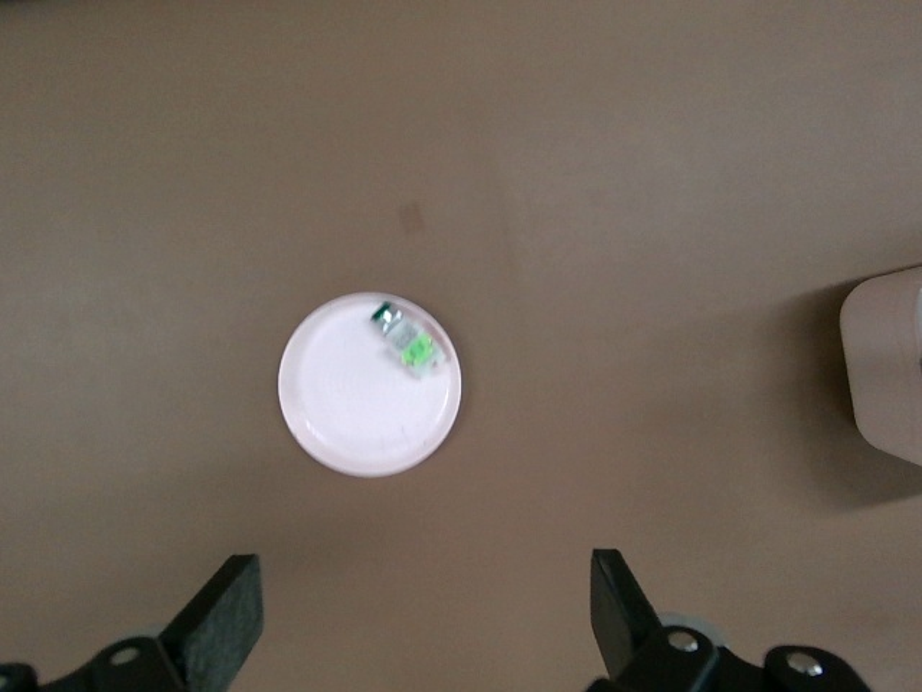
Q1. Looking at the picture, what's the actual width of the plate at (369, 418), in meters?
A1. Approximately 0.185m

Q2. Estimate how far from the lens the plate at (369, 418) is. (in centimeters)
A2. Approximately 58.7cm

